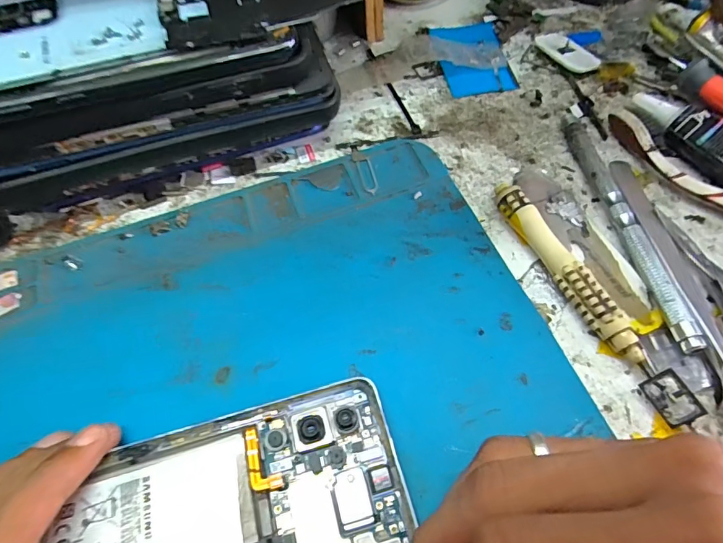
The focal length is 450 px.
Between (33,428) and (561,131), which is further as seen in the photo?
(561,131)

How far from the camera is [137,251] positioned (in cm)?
21.8

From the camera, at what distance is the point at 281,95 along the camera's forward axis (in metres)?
0.209

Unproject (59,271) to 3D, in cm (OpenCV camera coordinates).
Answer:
(-14.5, 0.0, 21.5)

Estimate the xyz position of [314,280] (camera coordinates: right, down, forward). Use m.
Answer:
(-0.021, 0.004, 0.203)

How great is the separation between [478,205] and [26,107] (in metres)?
0.197

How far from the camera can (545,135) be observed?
0.244m

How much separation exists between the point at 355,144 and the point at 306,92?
0.044 meters

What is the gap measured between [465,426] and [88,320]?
0.169 meters

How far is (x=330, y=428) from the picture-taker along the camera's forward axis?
166mm

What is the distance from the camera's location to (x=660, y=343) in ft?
0.618

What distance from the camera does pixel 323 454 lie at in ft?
0.533

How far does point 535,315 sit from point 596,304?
2.3 centimetres

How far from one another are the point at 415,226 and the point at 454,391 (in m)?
0.079

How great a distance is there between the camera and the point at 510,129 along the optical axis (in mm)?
247

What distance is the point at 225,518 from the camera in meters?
0.152

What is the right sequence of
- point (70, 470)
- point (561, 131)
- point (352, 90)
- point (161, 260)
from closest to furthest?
point (70, 470), point (161, 260), point (561, 131), point (352, 90)

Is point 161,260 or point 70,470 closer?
point 70,470

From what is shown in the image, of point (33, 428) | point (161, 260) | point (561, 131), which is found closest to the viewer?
point (33, 428)

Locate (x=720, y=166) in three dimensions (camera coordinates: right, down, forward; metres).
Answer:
(0.167, -0.049, 0.215)

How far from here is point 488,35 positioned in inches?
11.11

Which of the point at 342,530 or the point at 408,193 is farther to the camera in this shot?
the point at 408,193

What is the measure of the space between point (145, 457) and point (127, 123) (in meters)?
0.139
